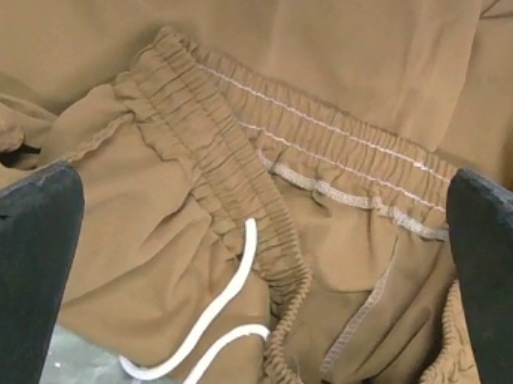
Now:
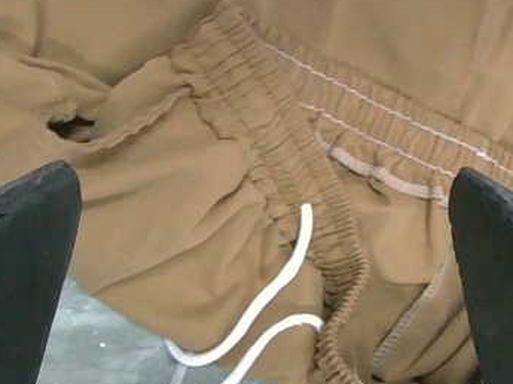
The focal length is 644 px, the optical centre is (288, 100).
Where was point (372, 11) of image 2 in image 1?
[309, 32]
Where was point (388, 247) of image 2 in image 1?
[331, 257]
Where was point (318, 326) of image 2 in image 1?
[265, 335]
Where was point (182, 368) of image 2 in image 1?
[136, 383]
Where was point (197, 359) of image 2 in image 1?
[149, 373]
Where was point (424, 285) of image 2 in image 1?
[368, 291]
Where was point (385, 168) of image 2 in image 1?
[326, 182]
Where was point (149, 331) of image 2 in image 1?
[103, 348]
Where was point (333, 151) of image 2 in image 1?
[276, 167]
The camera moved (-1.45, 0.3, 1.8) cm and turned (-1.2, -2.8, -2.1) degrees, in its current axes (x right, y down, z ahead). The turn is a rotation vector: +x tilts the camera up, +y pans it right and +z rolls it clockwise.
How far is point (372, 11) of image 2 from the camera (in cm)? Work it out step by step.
Same point in image 1: (309, 32)
Lens distortion: small
Without the rotation = (309, 32) rotated by (1.2, 2.8, 2.1) degrees = (343, 20)
Parallax in x = 343 − 372 = -29 px
Pixels from centre = 343 − 288 = 55 px
Depth = (focal length × move right − pixels from centre × move ahead) ÷ parallax = (644 × (-1.45) − 55 × 1.8) ÷ (-29) = (-933.8 − 99) ÷ (-29) = -1032.8 ÷ (-29) = 35.6 cm
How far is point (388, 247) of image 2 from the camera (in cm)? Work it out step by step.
Same point in image 1: (331, 257)
Lens distortion: small
Without the rotation = (331, 257) rotated by (1.2, 2.8, 2.1) degrees = (357, 245)
Parallax in x = 357 − 388 = -31 px
Pixels from centre = 357 − 288 = 69 px
Depth = (focal length × move right − pixels from centre × move ahead) ÷ parallax = (644 × (-1.45) − 69 × 1.8) ÷ (-31) = (-933.8 − 124.2) ÷ (-31) = -1058 ÷ (-31) = 34.1 cm
